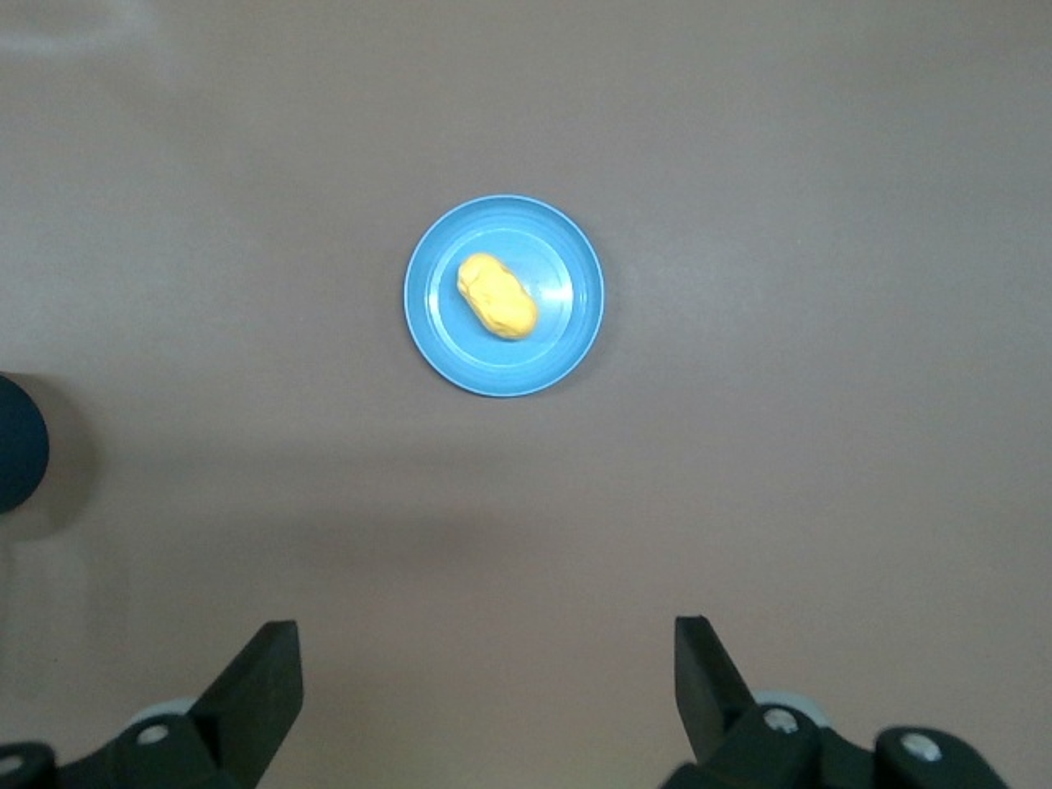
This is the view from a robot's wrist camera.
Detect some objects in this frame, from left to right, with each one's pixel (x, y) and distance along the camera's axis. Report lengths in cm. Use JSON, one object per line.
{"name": "dark blue round object", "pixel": [23, 434], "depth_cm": 63.1}
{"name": "yellow food item", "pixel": [500, 301], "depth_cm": 59.5}
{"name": "blue plate", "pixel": [553, 258], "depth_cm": 63.7}

